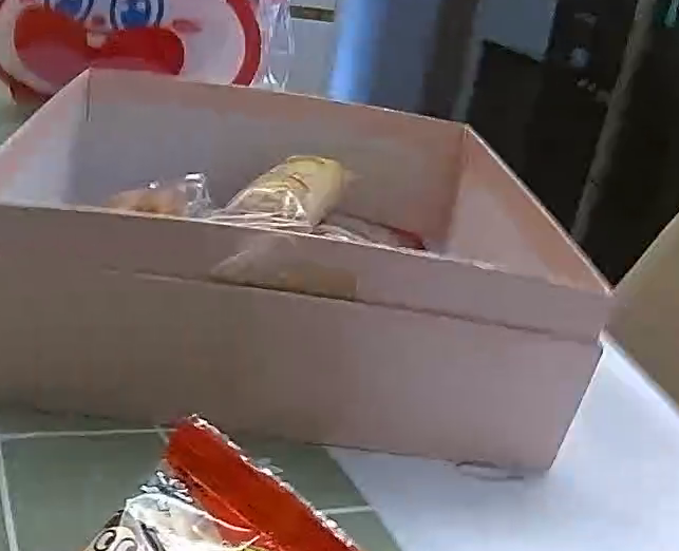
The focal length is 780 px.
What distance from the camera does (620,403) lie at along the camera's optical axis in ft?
0.999

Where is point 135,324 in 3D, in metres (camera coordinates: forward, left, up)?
(0.224, 0.059, -0.013)

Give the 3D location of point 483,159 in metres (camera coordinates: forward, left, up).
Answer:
(0.372, -0.069, 0.057)

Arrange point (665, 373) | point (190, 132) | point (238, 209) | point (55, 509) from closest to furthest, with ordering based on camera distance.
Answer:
point (55, 509)
point (238, 209)
point (190, 132)
point (665, 373)

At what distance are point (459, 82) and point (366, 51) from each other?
0.402 meters

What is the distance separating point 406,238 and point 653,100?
6.673 feet

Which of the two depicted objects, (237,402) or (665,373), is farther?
(665,373)

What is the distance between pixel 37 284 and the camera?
0.215 meters

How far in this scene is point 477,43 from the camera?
3.045 m

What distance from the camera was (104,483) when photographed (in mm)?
204

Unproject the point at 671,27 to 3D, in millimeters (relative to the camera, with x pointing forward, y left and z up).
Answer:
(2069, -956, 750)

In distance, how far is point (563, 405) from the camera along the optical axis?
247mm

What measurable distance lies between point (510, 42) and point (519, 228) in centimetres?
273.3

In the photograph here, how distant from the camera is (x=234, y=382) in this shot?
0.233 metres

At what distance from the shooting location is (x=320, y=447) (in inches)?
9.48

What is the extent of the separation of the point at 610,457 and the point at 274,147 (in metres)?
0.226

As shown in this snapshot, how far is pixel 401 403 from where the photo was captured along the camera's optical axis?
0.789 ft

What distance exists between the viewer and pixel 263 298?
22.4cm

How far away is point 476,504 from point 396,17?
123.27 inches

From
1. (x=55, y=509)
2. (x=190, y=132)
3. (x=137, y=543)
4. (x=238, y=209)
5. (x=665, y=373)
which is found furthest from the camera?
(x=665, y=373)

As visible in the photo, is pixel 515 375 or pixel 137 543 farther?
pixel 515 375

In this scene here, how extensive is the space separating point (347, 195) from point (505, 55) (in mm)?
2074

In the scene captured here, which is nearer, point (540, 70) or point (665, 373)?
point (665, 373)
